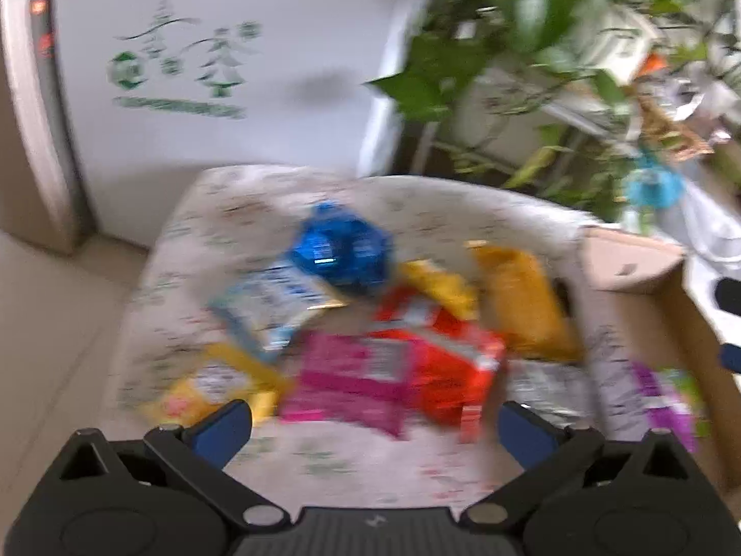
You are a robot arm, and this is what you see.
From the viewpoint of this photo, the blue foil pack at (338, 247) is 11 inches away.
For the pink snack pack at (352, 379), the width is 3 inches.
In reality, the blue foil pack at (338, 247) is 2 inches wide.
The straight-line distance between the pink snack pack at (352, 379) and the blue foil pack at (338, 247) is 4 inches.
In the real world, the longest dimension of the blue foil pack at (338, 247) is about 3 inches.
